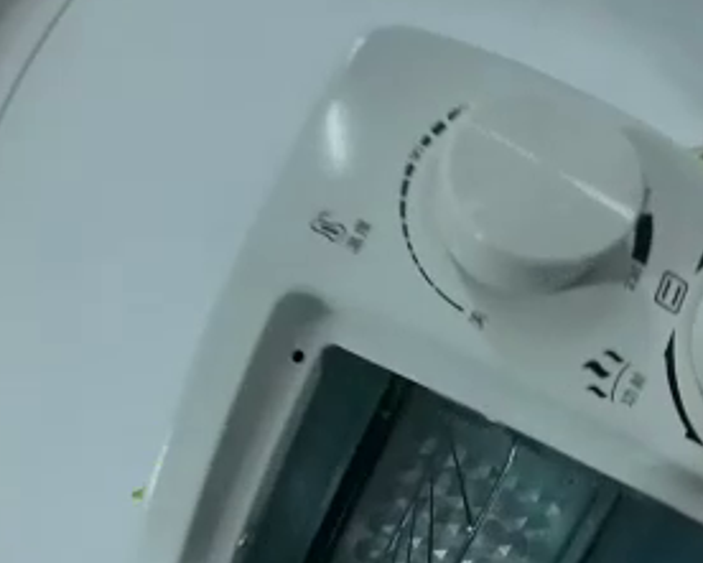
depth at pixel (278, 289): 8.2 cm.
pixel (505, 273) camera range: 6.8 cm.
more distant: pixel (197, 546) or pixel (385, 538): Pixel (385, 538).
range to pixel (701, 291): 6.3 cm.
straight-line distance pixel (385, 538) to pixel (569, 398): 29.3 cm.
